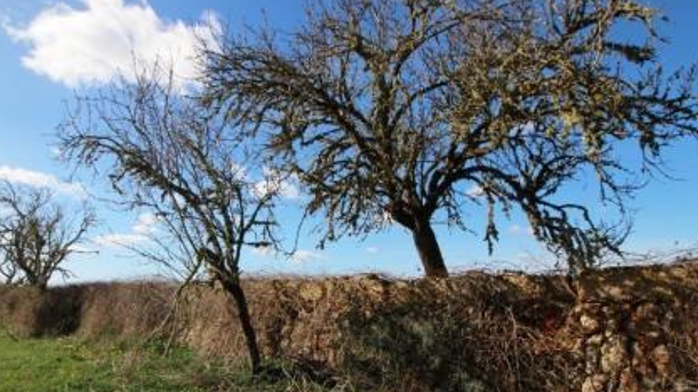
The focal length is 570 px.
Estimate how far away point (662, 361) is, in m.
6.426
